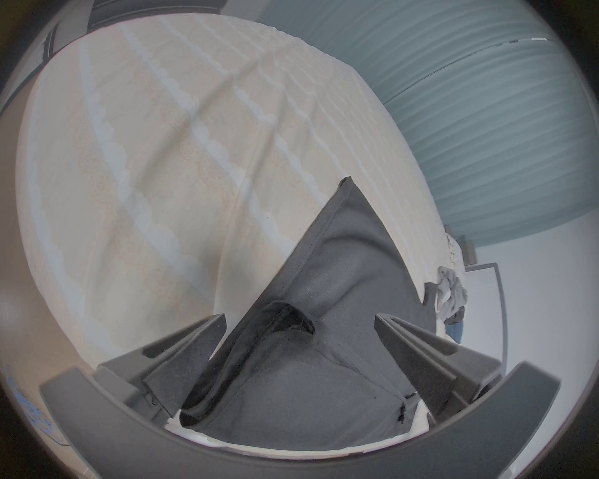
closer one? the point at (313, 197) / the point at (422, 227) The point at (313, 197)
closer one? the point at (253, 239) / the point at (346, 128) The point at (253, 239)
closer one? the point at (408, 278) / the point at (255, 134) The point at (255, 134)
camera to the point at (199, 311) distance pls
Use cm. 9.1 cm
